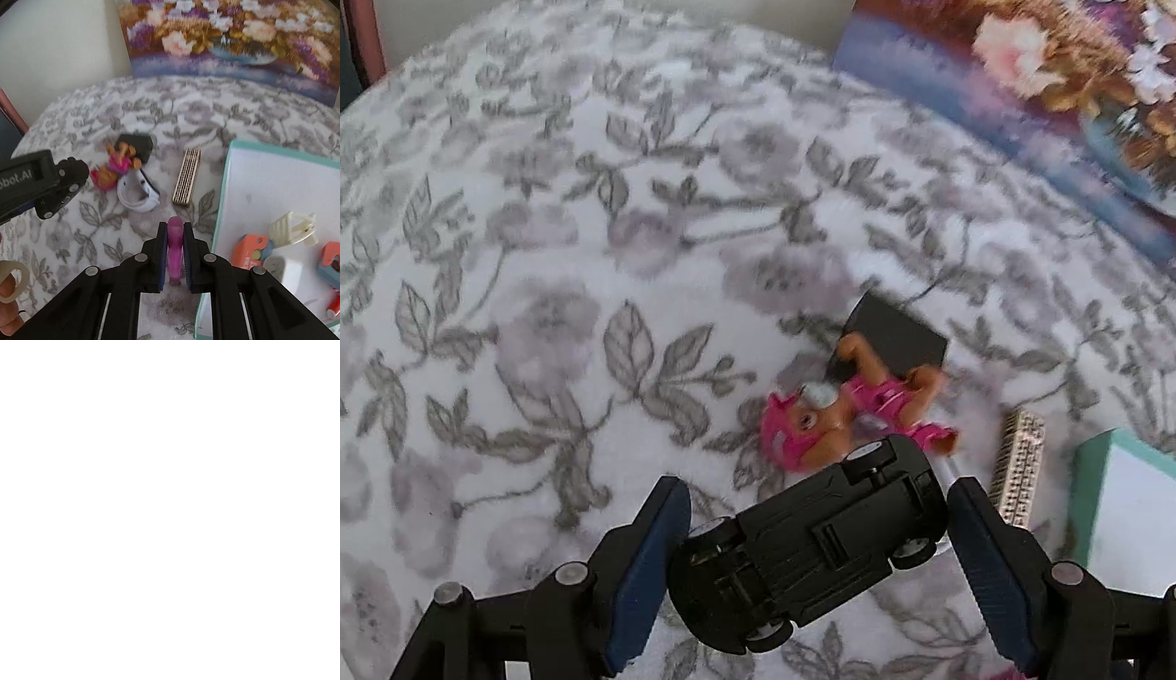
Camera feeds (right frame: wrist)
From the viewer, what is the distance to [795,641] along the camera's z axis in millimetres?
165

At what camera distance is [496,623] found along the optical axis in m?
0.06

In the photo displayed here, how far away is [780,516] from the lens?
0.10 meters

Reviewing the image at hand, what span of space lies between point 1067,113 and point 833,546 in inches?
16.14

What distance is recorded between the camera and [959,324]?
253 millimetres

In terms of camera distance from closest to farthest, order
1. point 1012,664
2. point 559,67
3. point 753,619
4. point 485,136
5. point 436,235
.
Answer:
point 753,619
point 1012,664
point 436,235
point 485,136
point 559,67

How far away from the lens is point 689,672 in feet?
0.51

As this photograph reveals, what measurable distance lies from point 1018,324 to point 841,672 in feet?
0.76

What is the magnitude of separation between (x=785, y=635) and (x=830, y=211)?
0.25 meters

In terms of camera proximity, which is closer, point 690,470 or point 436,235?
point 690,470

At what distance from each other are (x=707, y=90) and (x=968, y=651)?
424 mm

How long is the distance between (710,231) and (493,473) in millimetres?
177

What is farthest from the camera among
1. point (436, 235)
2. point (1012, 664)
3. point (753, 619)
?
point (436, 235)

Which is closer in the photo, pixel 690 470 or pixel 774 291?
pixel 690 470

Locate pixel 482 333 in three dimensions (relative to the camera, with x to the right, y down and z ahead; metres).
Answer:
(-0.152, -0.005, 0.215)

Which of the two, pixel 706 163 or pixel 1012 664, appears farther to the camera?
pixel 706 163

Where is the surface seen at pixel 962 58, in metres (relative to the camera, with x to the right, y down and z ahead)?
(0.172, -0.256, 0.316)

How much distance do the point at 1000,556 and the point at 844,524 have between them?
3.9cm

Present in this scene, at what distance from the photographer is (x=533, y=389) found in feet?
0.67

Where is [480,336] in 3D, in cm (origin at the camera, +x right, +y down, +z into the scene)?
(-15.3, -0.4, 21.4)

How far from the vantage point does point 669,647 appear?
0.16 meters

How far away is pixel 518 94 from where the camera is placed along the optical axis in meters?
0.32

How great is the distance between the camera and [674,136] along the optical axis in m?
0.30
